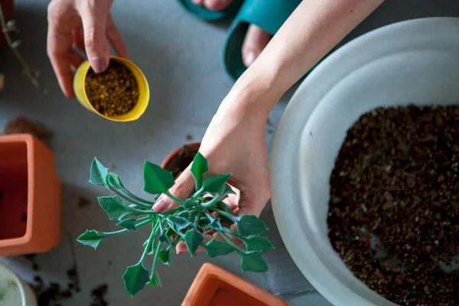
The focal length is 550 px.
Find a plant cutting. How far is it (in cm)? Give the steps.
Location: (177, 220)
Opposite edges: (102, 208), (270, 242)
Apparent span = √((270 - 102)² + (242 - 208)²) = 171 px
Actual span ≈ 16.0 cm
Distance from the camera = focal length × actual span / apparent span = 550 × 16.0 / 171 = 51.5 cm
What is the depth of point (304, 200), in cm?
72.3
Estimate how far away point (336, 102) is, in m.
0.747
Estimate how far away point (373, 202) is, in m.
0.761
